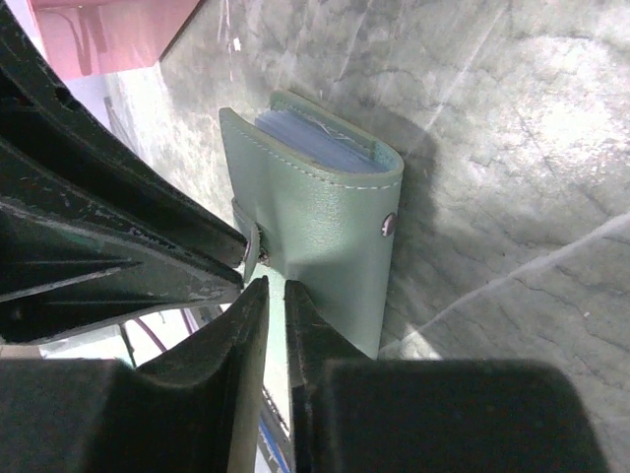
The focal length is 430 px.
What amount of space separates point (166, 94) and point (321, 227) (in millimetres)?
254

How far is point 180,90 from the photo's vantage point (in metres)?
0.283

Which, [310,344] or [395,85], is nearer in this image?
[310,344]

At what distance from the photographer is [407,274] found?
131 millimetres

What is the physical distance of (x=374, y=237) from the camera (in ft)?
0.388

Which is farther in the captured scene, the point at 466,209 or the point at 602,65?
the point at 466,209

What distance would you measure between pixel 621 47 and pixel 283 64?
0.365ft

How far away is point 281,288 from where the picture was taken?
155 mm

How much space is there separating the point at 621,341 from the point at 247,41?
0.160 metres

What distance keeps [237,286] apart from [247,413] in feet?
0.174

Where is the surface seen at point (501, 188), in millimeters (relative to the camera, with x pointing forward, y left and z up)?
(93, -40, 10)

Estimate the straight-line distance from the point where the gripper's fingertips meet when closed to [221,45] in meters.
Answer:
0.123

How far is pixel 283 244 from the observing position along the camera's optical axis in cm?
14.1

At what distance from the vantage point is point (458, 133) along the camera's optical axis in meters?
0.098

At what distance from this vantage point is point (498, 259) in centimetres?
10.0

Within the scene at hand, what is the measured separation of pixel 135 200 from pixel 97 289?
33 millimetres

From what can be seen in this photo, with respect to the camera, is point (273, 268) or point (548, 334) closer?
point (548, 334)

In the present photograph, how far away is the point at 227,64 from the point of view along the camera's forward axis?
0.654 feet

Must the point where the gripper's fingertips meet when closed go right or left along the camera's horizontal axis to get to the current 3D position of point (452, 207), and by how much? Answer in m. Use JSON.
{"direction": "right", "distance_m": 0.047}

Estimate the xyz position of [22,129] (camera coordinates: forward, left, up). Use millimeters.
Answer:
(119, 86, 31)

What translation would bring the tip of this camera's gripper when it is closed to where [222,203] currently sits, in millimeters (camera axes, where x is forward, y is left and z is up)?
(131, 48, 40)

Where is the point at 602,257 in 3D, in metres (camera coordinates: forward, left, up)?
(0.079, -0.052, -0.004)

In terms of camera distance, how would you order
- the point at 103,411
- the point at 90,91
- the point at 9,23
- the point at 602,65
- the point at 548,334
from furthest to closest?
the point at 90,91
the point at 9,23
the point at 548,334
the point at 602,65
the point at 103,411

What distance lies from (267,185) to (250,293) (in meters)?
0.035

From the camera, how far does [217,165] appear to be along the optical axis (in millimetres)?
264

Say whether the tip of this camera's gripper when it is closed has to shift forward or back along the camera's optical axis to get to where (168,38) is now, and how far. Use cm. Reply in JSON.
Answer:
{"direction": "forward", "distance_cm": 10.0}

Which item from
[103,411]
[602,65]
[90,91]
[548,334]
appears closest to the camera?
[103,411]
